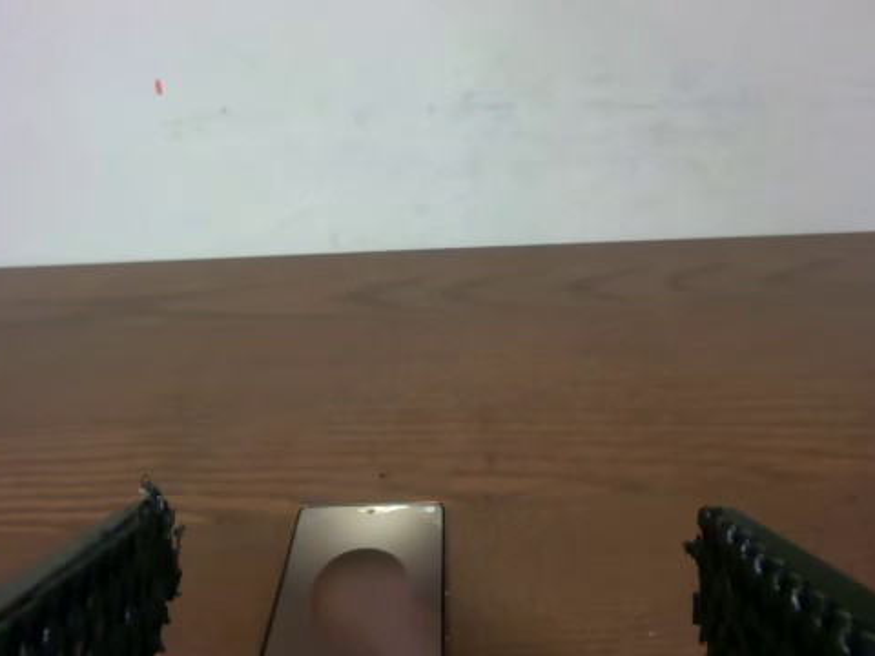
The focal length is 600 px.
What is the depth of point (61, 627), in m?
0.067
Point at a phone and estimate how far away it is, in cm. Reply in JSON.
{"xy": [361, 598], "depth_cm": 27.3}
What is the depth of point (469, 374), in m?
0.427
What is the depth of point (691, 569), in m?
0.286
